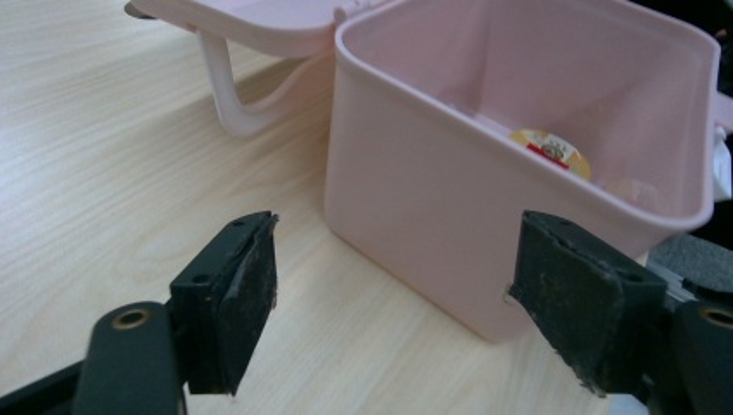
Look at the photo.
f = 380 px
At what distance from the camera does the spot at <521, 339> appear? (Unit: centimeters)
22.7
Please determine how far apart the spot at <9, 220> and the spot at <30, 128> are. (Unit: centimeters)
8.3
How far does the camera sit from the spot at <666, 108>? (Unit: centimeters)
24.7
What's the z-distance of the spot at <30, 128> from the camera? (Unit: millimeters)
262
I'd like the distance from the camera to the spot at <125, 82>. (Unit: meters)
0.311
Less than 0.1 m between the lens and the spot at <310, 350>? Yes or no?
no
